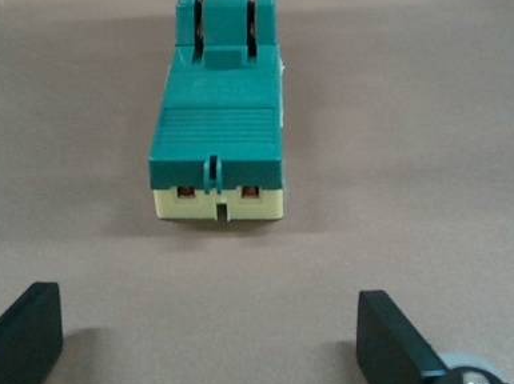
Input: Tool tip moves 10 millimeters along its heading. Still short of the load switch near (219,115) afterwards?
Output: Yes.
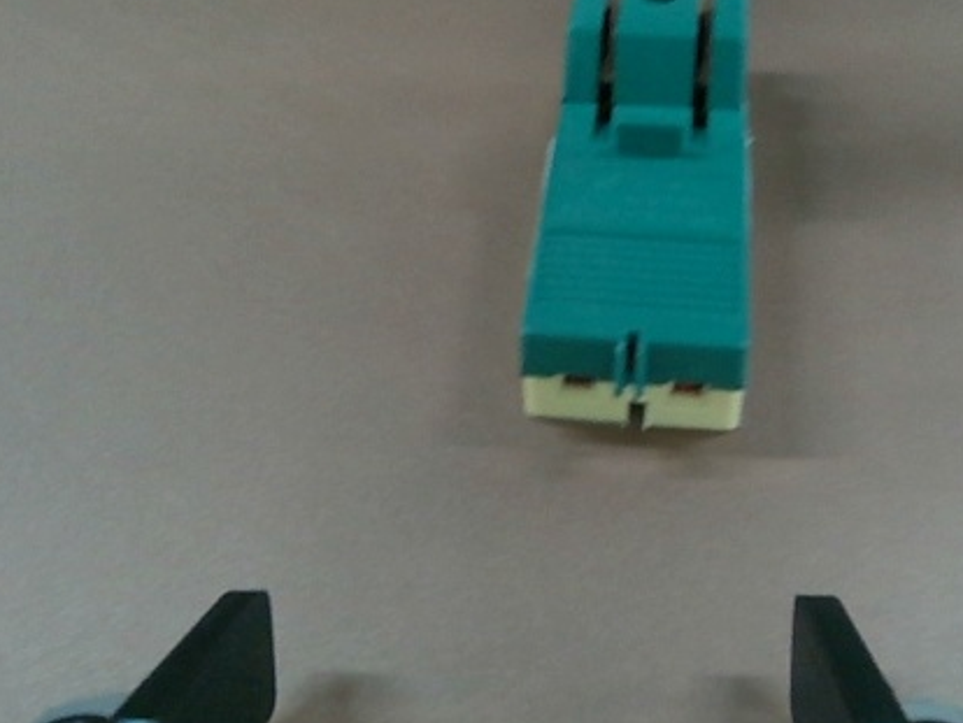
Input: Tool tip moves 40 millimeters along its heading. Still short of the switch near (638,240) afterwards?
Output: No.
